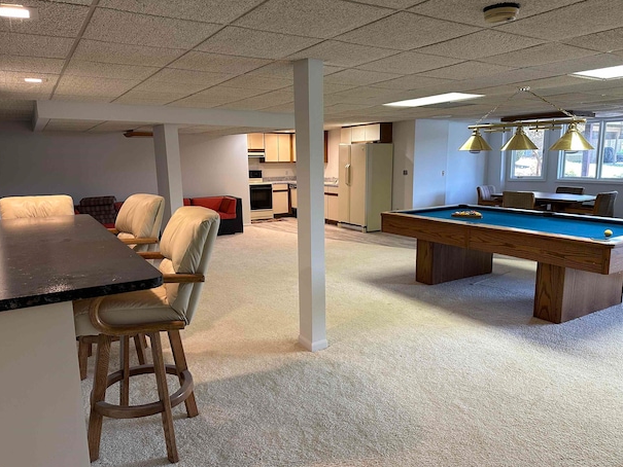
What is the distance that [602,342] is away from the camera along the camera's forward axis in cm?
342

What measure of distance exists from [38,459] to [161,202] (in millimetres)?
1953

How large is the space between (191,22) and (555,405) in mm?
2851

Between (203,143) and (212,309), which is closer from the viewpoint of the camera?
(212,309)

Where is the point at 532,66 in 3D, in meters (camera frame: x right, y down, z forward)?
(1.65, -1.25, 3.31)

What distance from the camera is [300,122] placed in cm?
314

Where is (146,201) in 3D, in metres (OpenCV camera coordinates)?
(-1.21, -0.24, 3.26)

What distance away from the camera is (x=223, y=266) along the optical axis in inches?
231

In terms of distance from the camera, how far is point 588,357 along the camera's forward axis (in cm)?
316

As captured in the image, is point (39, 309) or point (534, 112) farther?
point (534, 112)

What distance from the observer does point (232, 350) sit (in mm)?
3336

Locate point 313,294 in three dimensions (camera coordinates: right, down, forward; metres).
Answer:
(0.02, 0.45, 3.25)

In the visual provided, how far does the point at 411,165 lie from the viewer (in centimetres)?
799

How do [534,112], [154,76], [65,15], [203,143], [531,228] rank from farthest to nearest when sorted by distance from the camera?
[203,143] → [534,112] → [531,228] → [154,76] → [65,15]

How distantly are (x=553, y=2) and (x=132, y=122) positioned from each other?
4829 millimetres

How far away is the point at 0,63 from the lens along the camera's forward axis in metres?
2.94

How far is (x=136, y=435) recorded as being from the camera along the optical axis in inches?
90.8

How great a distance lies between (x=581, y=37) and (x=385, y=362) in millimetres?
2337

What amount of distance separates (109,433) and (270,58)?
2401 millimetres

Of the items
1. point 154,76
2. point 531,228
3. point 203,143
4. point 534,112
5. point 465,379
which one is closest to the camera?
point 465,379

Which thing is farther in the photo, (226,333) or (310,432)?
(226,333)

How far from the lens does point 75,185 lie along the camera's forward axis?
25.9ft

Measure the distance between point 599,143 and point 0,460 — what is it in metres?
10.5
